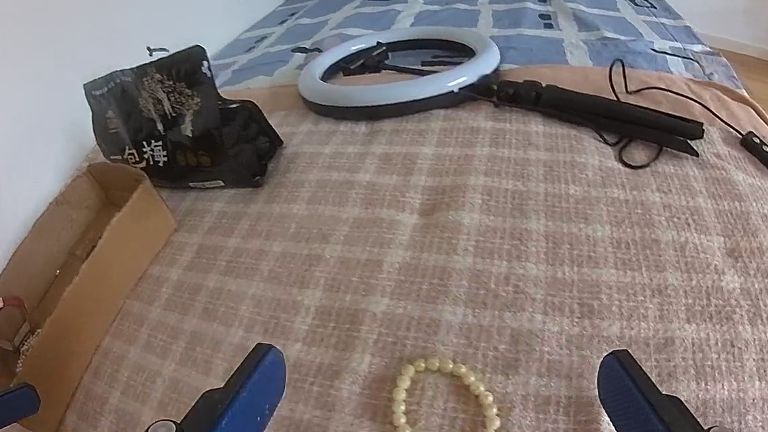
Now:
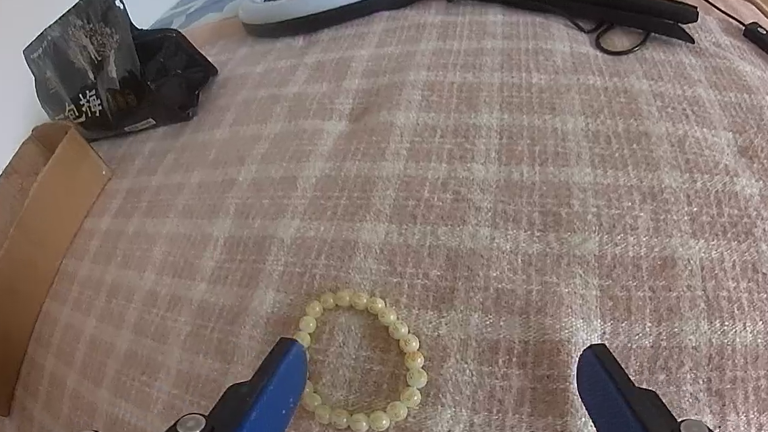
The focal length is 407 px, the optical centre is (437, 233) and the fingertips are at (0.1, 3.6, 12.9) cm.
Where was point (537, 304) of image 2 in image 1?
[577, 371]
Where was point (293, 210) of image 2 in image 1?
[382, 290]
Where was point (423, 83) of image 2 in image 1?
[482, 188]
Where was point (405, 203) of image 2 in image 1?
[477, 292]
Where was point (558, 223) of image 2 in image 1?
[591, 312]
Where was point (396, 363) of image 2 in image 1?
[475, 412]
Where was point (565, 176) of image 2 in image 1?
[596, 276]
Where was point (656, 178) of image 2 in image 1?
[663, 277]
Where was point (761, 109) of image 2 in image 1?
[748, 215]
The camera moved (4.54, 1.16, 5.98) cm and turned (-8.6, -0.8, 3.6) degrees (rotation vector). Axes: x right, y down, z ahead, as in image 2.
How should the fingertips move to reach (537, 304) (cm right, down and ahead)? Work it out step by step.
Same point in image 1: (577, 371)
Lens distortion: too large to triangulate
Depth ≈ 16.0 cm
Right of the camera = (x − centre x) × depth / focal length = (537 − 437) × 16.0 / 407 = 3.9 cm
Down from the camera = (y − centre y) × depth / focal length = (304 − 233) × 16.0 / 407 = 2.8 cm
From the fingertips = (right, down, depth) − fingertips = (3.9, 2.8, 16.0) − (0.1, 3.6, 12.9) = (3.8, -0.8, 3.1) cm
If I closed now, would that point be between the fingertips? no
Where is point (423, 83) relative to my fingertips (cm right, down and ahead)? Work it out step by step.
Same point in image 1: (482, 188)
Lens distortion: small
With the camera's turn undone = (482, 188) rotated by (8.6, 0.8, -3.6) degrees = (484, 121)
Parallax in x = 484 − 423 = 61 px
Pixels from centre = 484 − 437 = 47 px
Depth = (focal length × move right − pixels from centre × move ahead) / parallax = (407 × 4.54 − 47 × 5.98) / 61 = (1847.78 − 281.06) / 61 = 1566.72 / 61 = 25.7 cm
Right of the camera ≈ -1.0 cm
Down from the camera ≈ -9.9 cm
From the fingertips = (right, down, depth) − fingertips = (-1.0, -9.9, 25.7) − (0.1, 3.6, 12.9) = (-1.1, -13.5, 12.8) cm
If I closed now, would that point be between the fingertips? no
